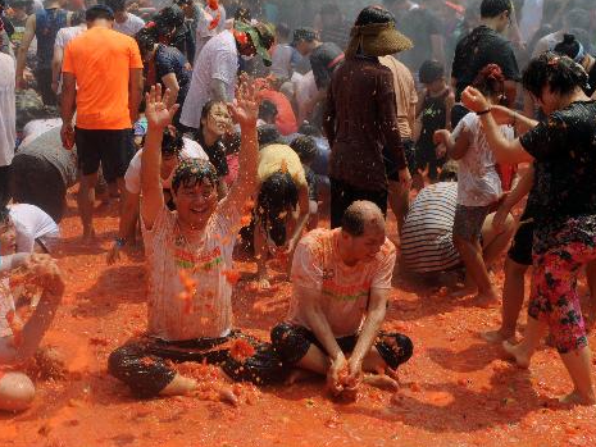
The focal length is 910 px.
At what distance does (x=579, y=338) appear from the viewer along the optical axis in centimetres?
528

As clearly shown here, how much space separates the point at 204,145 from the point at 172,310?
2.26m

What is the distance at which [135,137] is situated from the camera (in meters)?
8.17

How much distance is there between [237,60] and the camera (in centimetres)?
809

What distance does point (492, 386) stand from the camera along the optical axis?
5.76 meters

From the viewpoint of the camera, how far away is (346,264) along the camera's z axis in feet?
17.6

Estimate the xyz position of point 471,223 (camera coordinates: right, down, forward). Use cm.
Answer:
(128, 0, 685)

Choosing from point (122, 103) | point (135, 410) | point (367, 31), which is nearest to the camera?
point (135, 410)

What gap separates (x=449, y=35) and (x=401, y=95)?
23.0 feet

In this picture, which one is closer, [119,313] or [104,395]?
[104,395]

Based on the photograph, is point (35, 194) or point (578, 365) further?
point (35, 194)

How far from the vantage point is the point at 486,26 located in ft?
25.9

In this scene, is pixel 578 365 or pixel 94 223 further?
pixel 94 223

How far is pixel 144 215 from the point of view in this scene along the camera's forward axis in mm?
5217

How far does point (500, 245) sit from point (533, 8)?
354 inches

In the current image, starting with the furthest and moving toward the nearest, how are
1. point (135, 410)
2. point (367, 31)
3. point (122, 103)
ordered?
point (122, 103) > point (367, 31) > point (135, 410)

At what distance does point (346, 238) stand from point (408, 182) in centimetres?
191

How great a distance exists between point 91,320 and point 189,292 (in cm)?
148

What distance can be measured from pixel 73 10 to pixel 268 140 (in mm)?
7502

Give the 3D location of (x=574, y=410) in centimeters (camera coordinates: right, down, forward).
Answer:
(158, 107, 539)

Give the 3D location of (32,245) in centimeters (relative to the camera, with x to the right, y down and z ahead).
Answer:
(-173, 14, 582)

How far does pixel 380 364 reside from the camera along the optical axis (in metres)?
5.66

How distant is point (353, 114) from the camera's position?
6433 millimetres
